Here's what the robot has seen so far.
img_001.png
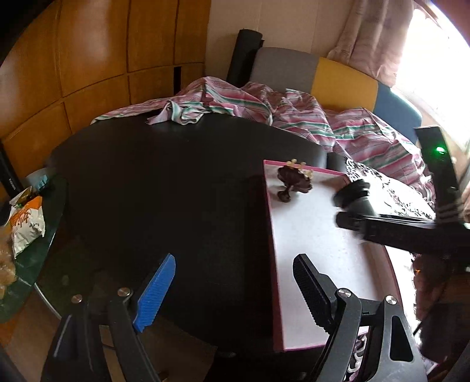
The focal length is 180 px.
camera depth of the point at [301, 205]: 0.288m
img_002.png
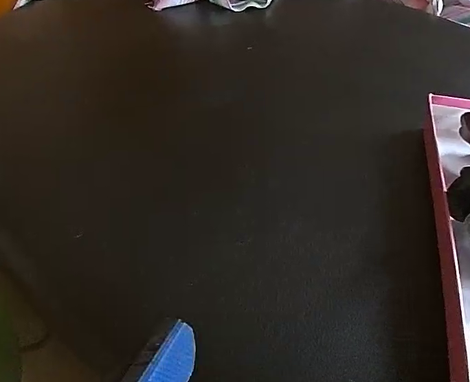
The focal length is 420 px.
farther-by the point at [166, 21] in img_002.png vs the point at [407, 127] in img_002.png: 0.186m
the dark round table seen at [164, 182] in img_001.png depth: 0.307m
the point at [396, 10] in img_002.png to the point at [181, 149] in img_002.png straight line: 0.380m
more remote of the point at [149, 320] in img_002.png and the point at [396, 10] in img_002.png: The point at [396, 10] in img_002.png
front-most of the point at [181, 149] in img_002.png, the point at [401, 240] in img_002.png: The point at [401, 240] in img_002.png
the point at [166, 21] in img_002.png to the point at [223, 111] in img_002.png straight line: 0.230m
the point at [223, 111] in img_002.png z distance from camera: 0.356m
